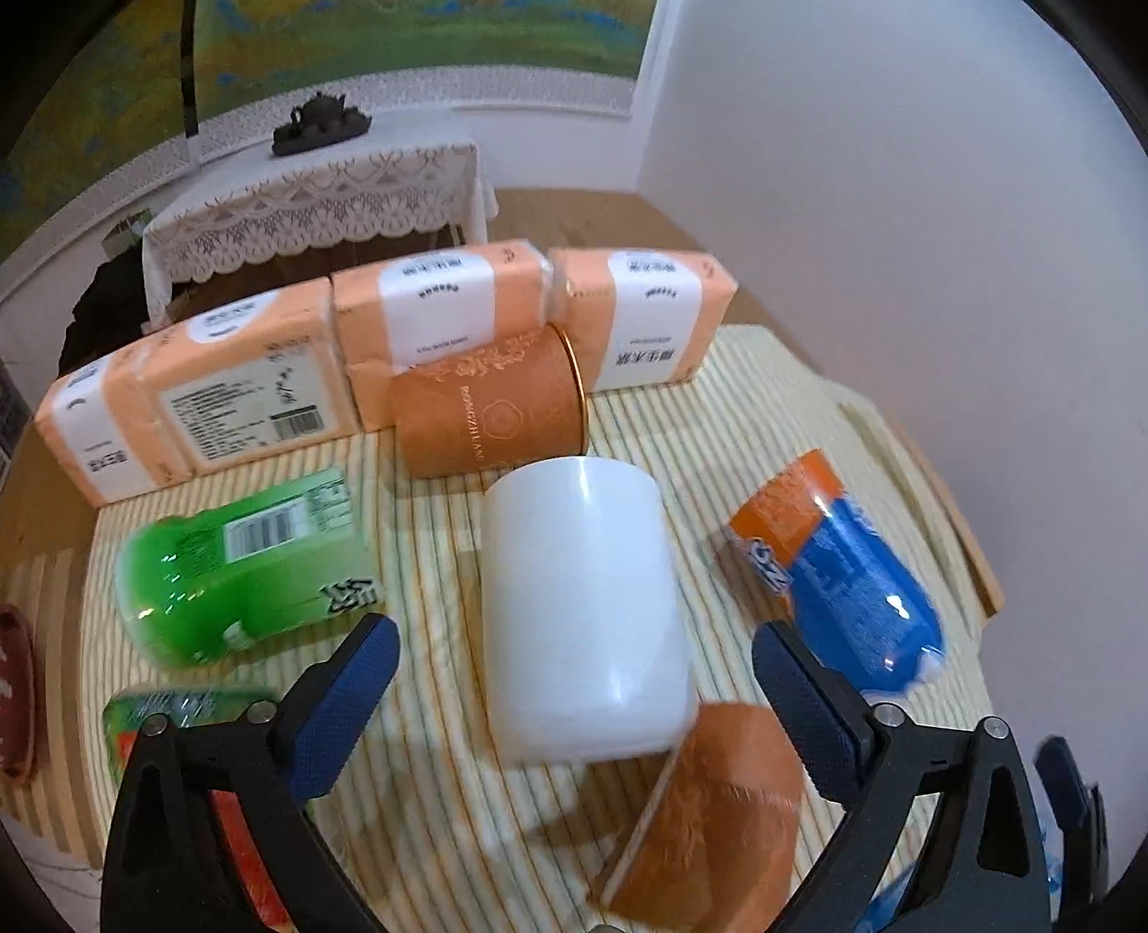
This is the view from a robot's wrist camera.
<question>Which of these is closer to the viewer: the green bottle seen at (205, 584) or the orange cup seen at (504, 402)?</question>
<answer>The green bottle.</answer>
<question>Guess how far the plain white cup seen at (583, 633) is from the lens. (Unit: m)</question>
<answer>Roughly 0.125 m.</answer>
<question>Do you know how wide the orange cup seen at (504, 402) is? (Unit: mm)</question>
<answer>Roughly 58 mm.</answer>
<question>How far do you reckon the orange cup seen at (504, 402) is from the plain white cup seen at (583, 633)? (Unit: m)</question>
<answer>Roughly 0.110 m.</answer>
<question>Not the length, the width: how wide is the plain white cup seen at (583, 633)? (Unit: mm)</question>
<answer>Roughly 66 mm.</answer>
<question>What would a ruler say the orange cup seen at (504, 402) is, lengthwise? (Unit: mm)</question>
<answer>Roughly 86 mm.</answer>
